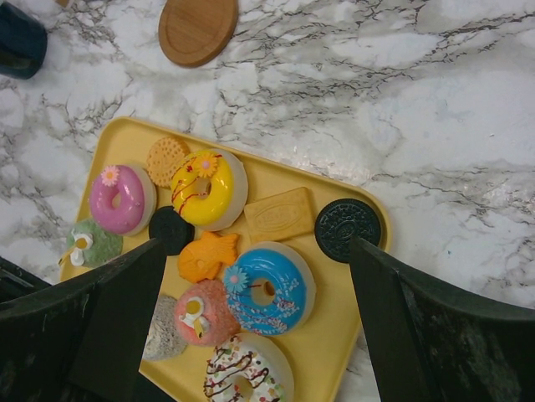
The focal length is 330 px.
My fingers vs the yellow tray at pixel column 318, row 347: how far apart, left to right? Give it in m. Leave out the unit. Count right as positive.
0.043
